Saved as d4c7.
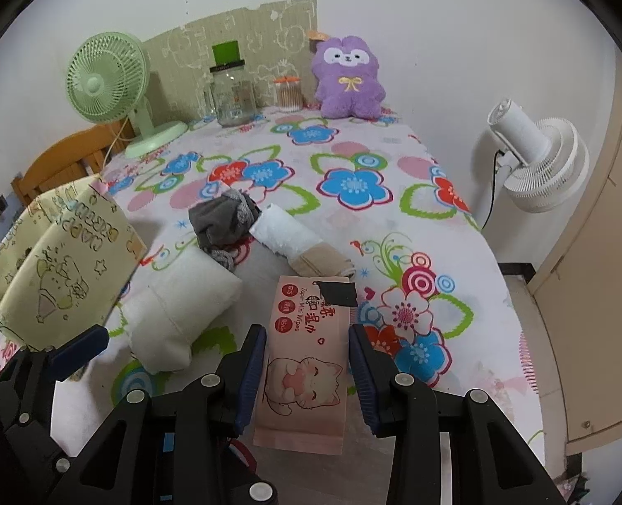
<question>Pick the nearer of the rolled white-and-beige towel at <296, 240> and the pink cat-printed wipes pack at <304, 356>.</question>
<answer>The pink cat-printed wipes pack.</answer>
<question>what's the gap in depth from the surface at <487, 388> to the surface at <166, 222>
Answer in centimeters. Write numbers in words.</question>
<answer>Fourteen centimetres.</answer>
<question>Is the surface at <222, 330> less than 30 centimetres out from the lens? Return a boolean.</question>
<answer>True</answer>
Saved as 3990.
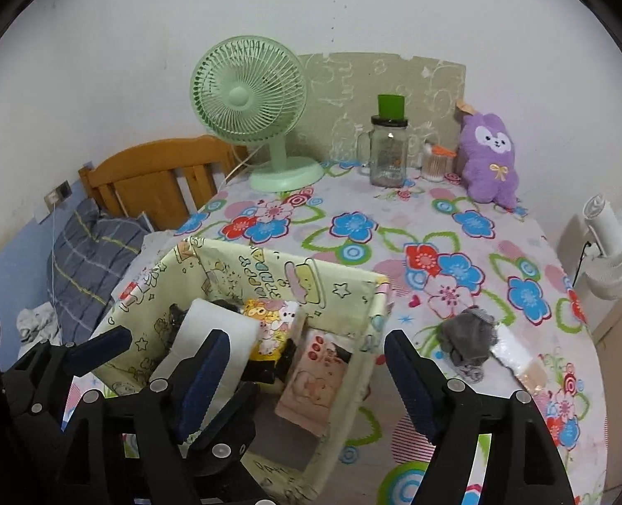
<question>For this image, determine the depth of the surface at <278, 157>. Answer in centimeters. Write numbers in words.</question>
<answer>Fifty-three centimetres.</answer>
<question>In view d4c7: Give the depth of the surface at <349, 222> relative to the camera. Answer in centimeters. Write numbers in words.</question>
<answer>Twenty-three centimetres.</answer>
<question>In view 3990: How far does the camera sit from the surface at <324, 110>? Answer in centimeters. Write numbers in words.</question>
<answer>Fifty-five centimetres.</answer>
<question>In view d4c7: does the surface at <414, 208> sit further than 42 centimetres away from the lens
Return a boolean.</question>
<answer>False</answer>
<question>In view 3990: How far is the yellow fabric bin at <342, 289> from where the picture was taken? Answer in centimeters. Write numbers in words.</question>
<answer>Nineteen centimetres.</answer>
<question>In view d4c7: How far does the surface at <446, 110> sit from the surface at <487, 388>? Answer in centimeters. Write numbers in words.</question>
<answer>Sixty-six centimetres.</answer>
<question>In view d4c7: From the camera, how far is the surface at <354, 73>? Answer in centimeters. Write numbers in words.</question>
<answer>Thirty-nine centimetres.</answer>
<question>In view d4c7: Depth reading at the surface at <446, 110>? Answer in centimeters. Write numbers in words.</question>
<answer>Fifty-three centimetres.</answer>
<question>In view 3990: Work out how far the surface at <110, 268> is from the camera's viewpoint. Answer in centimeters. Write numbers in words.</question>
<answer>Sixty-seven centimetres.</answer>
